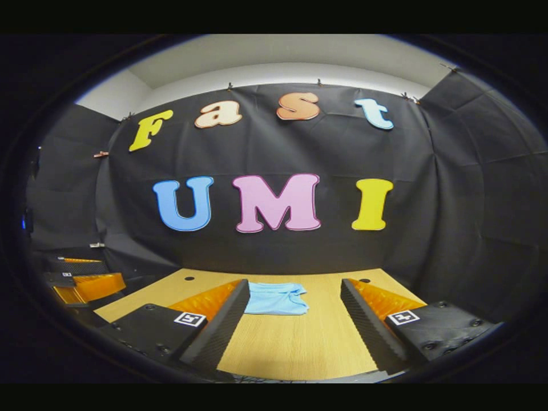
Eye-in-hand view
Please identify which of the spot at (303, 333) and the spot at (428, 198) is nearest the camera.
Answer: the spot at (303, 333)
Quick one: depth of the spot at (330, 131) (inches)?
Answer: 25 inches
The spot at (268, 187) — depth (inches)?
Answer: 28 inches
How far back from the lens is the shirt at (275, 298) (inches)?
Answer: 24 inches
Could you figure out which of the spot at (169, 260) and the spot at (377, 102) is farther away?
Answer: the spot at (169, 260)
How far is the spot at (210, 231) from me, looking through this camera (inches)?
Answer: 31 inches
